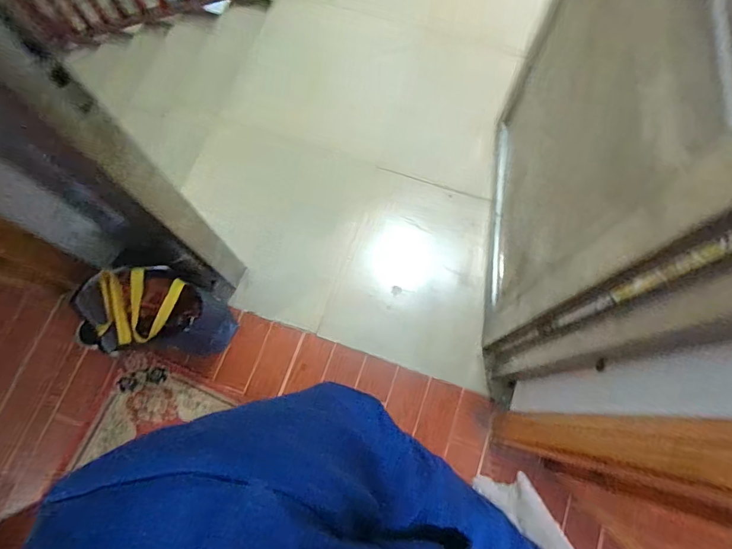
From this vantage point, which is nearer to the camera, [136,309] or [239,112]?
[136,309]

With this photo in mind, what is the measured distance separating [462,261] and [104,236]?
1029 mm

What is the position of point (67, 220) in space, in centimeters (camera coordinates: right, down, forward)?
(-73.9, -13.3, 111.5)

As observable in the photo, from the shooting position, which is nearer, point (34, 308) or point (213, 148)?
point (34, 308)

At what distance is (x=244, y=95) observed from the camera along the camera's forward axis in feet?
5.711

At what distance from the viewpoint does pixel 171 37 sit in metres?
2.085

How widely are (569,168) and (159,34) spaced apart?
213.3cm

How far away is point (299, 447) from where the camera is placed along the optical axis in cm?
26.0

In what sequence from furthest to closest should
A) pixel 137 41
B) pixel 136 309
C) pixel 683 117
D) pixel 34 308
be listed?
pixel 137 41 → pixel 34 308 → pixel 136 309 → pixel 683 117

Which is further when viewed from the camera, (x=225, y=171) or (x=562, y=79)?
(x=225, y=171)

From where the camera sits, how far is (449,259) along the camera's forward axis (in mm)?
1387

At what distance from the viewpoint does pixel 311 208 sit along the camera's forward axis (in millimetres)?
1475

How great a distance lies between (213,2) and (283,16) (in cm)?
56.1

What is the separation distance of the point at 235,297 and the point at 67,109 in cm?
82.8

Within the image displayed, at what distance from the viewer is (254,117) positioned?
5.488 ft

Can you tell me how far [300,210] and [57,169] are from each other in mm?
670

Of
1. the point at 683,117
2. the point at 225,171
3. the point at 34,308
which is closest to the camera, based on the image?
the point at 683,117

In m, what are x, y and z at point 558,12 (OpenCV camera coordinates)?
(0.442, -0.602, 1.033)

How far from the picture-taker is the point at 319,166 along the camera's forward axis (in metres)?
1.542

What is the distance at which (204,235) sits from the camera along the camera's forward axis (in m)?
1.083

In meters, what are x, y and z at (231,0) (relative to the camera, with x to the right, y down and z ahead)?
(-0.601, -1.225, 2.012)

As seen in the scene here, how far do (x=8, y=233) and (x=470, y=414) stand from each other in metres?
1.263

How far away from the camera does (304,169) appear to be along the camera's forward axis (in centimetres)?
153.7
